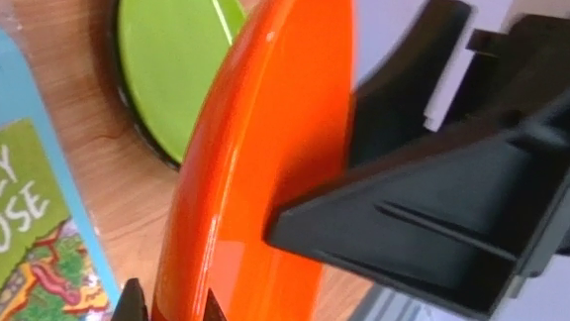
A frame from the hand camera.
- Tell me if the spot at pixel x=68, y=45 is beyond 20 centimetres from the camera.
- yes
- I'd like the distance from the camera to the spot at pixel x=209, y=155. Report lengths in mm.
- Roughly 107 millimetres.
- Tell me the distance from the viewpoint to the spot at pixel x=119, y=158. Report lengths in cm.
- 37.9 centimetres.
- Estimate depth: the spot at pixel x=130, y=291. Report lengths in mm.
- About 129 millimetres from the camera.
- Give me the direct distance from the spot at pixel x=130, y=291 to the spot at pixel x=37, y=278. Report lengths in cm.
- My estimate is 17.2 centimetres.
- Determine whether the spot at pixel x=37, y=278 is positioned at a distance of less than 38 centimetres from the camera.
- yes
